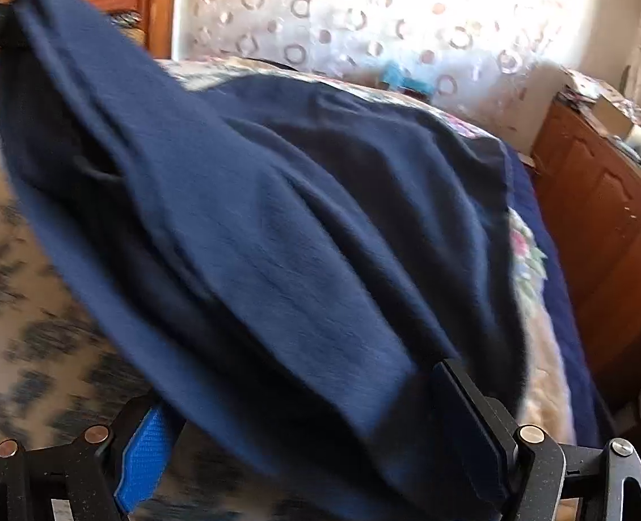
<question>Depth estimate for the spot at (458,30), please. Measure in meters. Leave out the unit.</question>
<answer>1.55</answer>
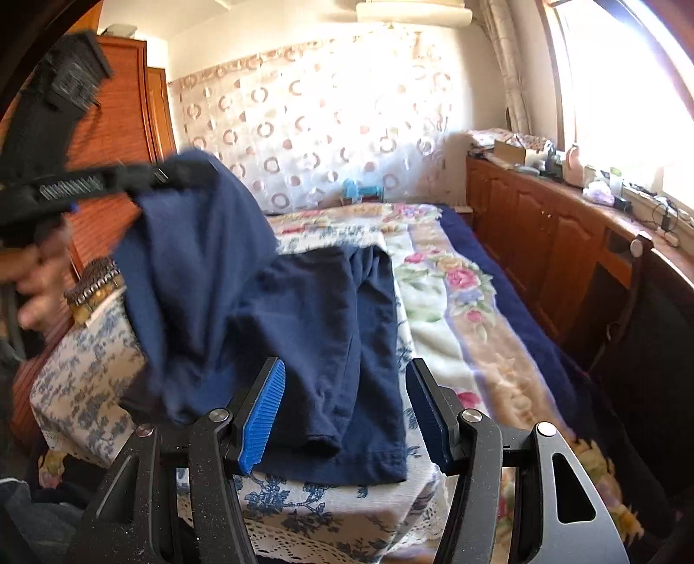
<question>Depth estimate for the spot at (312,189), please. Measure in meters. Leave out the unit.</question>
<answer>2.04</answer>
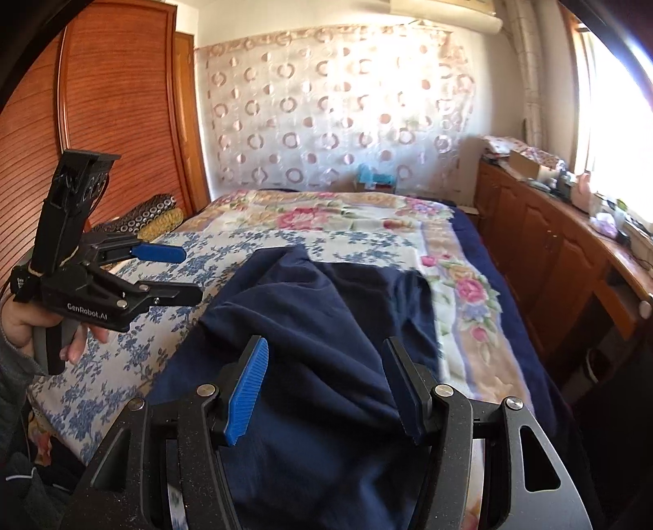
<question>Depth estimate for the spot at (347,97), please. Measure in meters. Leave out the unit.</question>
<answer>1.56</answer>
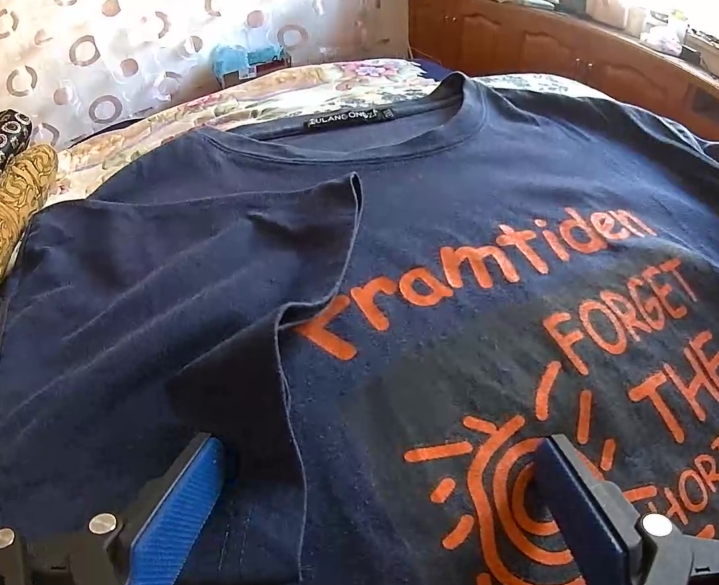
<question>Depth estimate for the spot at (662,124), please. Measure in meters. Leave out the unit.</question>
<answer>0.24</answer>
